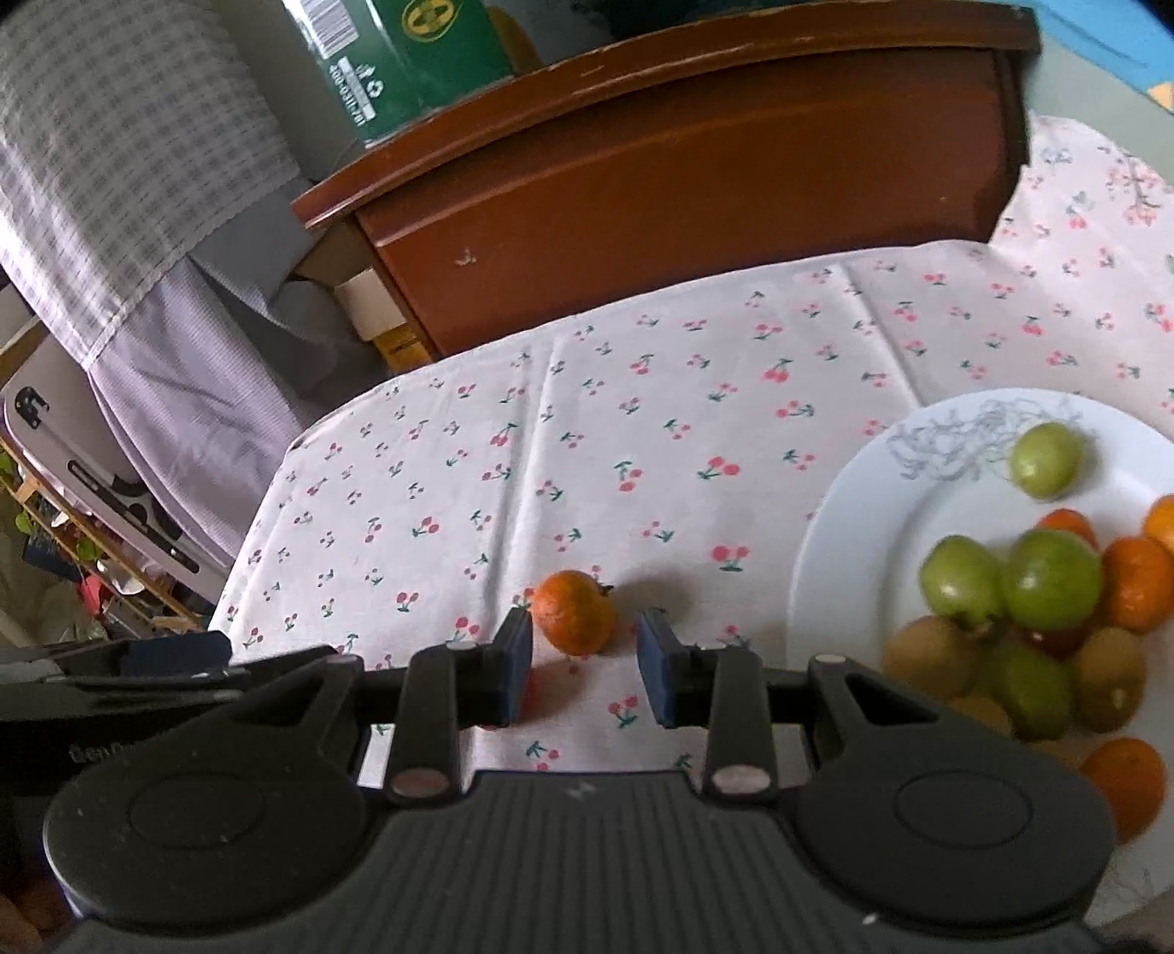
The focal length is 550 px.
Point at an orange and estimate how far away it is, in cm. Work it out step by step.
Position in the image: (574, 611)
Endpoints: (542, 581), (607, 646)
Size in pixels = √((607 − 542)² + (646 − 581)²) = 92 px
Actual size ≈ 3.4 cm
Distance = focal length × actual size ÷ size in pixels = 550 × 3.4 ÷ 92 = 20.3 cm
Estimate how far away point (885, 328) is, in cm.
25.0
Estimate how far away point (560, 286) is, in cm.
35.4
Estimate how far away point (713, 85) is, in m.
0.23
